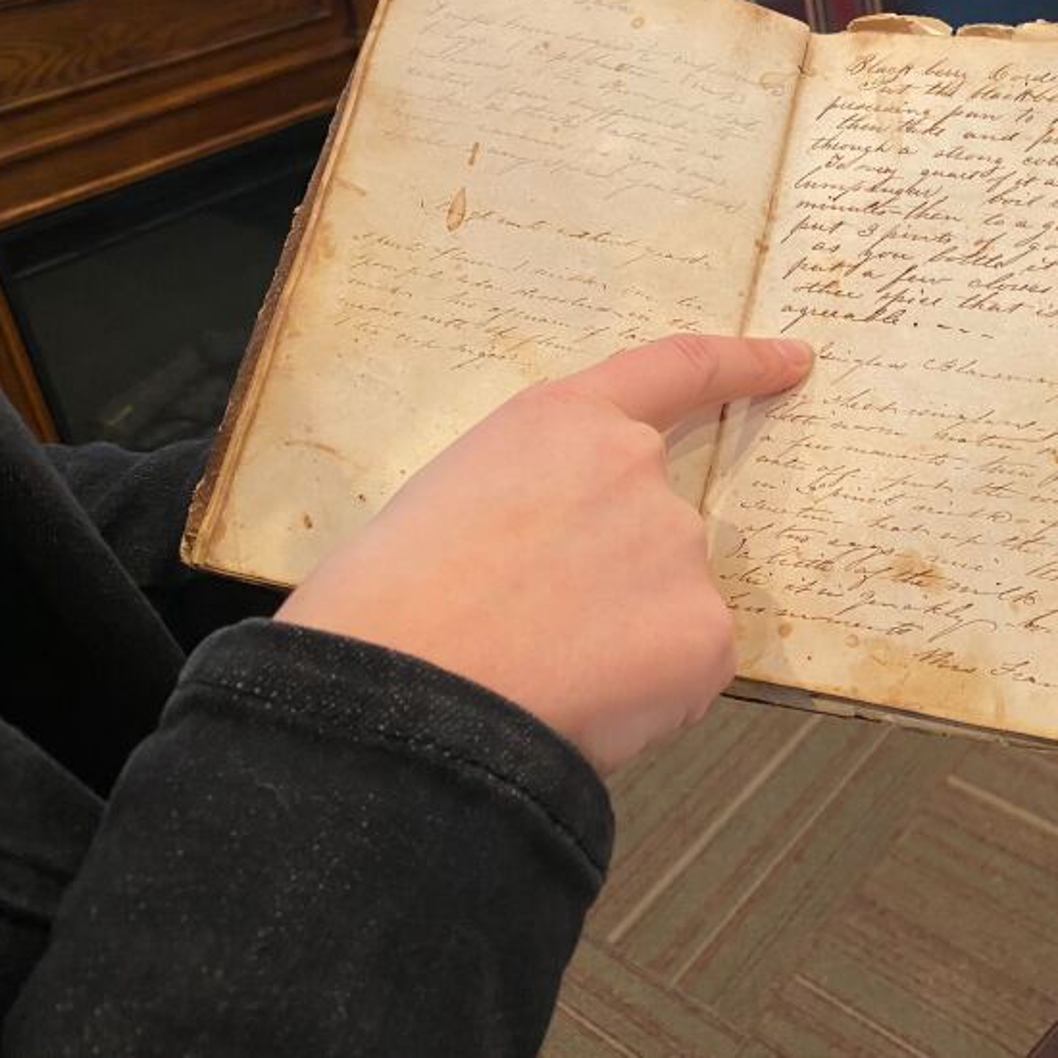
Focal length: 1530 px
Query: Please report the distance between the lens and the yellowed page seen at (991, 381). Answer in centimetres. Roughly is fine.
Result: 46 centimeters
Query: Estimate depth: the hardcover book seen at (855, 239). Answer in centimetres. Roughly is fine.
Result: 47 centimeters
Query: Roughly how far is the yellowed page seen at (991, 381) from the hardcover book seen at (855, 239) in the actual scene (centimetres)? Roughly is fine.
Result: 6 centimeters
